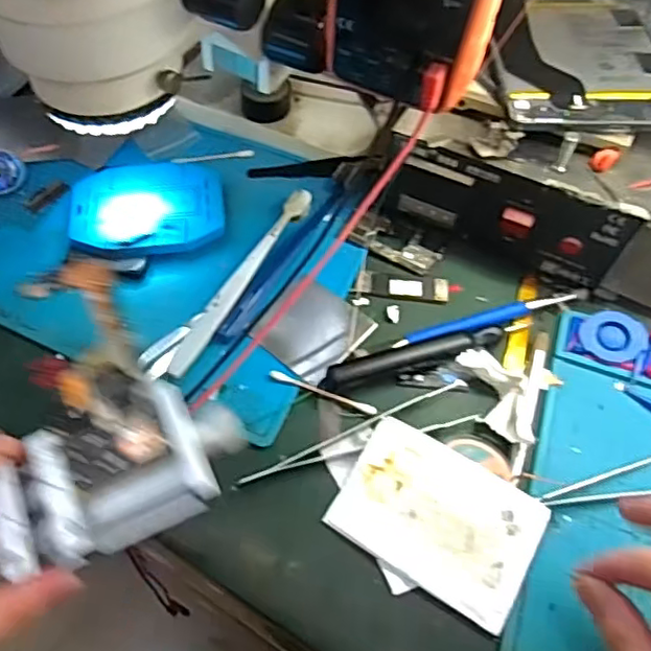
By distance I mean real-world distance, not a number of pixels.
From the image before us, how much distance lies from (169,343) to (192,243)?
0.081 metres

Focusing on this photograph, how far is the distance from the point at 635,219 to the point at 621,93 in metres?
0.085

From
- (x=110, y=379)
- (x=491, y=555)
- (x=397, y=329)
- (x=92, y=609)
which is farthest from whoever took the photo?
(x=92, y=609)

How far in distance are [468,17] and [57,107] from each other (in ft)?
0.733

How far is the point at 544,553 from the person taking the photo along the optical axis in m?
0.371

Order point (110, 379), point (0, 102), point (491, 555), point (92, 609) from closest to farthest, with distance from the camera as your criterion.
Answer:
point (110, 379), point (491, 555), point (0, 102), point (92, 609)

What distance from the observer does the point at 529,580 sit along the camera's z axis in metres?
0.362

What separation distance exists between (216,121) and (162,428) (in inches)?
13.31

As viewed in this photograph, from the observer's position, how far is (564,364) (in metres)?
0.438

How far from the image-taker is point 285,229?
473 mm

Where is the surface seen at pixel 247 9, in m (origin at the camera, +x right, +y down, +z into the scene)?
(-0.040, -0.157, 0.295)

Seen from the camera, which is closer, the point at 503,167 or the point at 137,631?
the point at 503,167

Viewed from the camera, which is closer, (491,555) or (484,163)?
(491,555)

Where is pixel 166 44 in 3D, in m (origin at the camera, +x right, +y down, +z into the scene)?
(-0.084, -0.147, 0.306)

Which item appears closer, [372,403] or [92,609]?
[372,403]

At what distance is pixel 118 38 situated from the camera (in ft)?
0.914

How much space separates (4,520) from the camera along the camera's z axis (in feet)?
0.890

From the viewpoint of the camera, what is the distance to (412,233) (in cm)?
49.0

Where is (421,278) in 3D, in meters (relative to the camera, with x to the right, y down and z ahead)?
(0.066, -0.036, 0.468)

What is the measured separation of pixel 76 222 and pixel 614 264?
38.2 cm

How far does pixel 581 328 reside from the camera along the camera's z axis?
0.444m

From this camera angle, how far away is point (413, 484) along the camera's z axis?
1.237 ft

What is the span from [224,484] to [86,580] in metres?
0.760
